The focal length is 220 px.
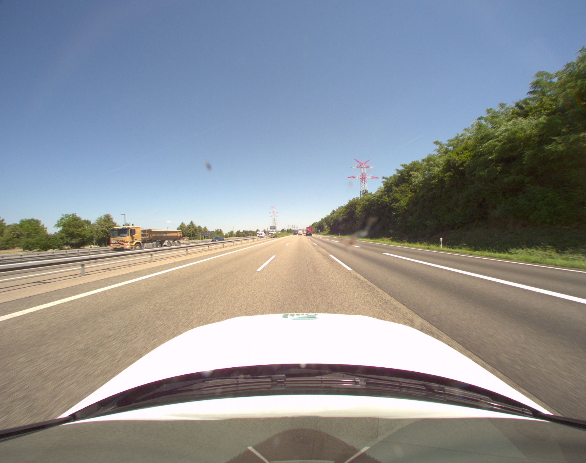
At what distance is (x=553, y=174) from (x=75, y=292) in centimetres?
2305

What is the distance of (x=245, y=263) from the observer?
37.5 ft

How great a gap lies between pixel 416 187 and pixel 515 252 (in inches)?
709

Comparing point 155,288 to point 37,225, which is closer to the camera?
point 155,288

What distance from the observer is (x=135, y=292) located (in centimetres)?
612

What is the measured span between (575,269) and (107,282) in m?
16.2

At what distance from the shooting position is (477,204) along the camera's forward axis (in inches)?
722

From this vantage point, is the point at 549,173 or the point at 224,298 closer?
the point at 224,298

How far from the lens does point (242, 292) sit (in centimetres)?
578

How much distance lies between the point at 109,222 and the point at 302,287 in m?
62.6

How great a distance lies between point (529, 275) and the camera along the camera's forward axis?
7.10 metres

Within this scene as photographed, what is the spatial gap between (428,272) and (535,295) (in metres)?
2.99

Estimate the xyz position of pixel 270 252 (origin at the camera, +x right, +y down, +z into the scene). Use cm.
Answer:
(-218, 179, 1798)

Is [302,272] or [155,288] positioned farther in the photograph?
[302,272]

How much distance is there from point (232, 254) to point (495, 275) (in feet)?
47.4

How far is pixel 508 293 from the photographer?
5116 mm

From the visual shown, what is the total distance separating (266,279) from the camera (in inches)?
290

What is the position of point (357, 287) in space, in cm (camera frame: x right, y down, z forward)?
(167, 158, 607)

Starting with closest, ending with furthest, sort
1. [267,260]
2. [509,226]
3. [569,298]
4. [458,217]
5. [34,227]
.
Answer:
[569,298] < [267,260] < [509,226] < [458,217] < [34,227]

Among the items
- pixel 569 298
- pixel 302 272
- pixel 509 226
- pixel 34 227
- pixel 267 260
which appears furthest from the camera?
pixel 34 227

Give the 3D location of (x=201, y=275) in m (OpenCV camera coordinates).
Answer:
(-3.61, 1.66, 8.23)

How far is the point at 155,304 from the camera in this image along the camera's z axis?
16.2ft

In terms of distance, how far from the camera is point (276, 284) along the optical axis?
6.56 metres
